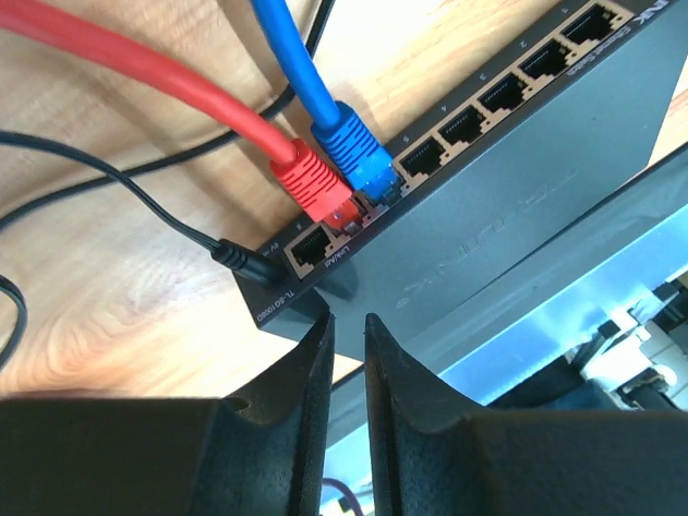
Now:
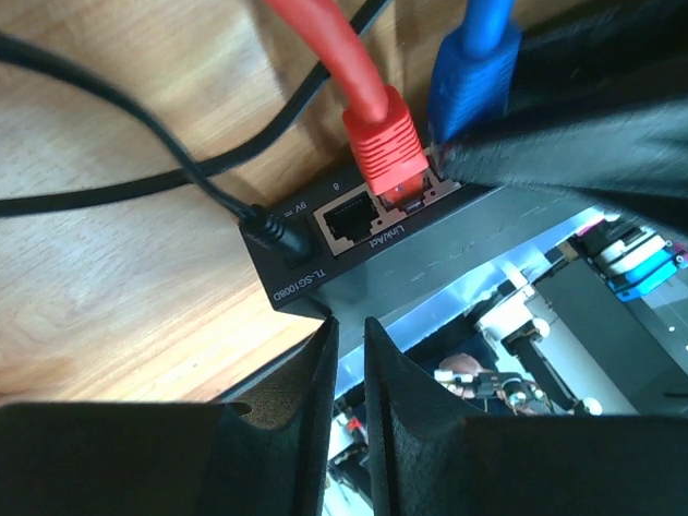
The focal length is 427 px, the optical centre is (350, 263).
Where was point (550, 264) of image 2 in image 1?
[661, 303]
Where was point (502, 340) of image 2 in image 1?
[616, 389]
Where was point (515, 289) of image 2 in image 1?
[620, 331]
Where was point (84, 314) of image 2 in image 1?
[142, 315]
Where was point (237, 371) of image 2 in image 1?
hidden
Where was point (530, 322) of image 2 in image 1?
[650, 369]
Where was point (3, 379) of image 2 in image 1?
[90, 366]
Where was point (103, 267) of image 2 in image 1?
[150, 275]
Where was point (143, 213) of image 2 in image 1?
[173, 230]
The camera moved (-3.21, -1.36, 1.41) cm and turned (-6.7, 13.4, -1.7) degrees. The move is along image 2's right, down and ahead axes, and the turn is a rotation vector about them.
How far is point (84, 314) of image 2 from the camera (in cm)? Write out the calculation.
In image 1: (142, 315)
Lens distortion: small
Without the rotation = (142, 315) rotated by (6.7, -13.4, 1.7) degrees = (1, 260)
Shift in x = 1 − 84 = -83 px
Pixels from centre = 1 − 350 = -349 px
Depth = (focal length × move right − pixels from centre × move ahead) / shift = (427 × (-3.21) − (-349) × 1.41) / (-83) = (-1370.67 − (-492.09)) / (-83) = -878.58 / (-83) = 10.6 cm
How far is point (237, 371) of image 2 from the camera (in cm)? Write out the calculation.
In image 1: hidden, so can't triangulate
Depth ≈ 24.0 cm
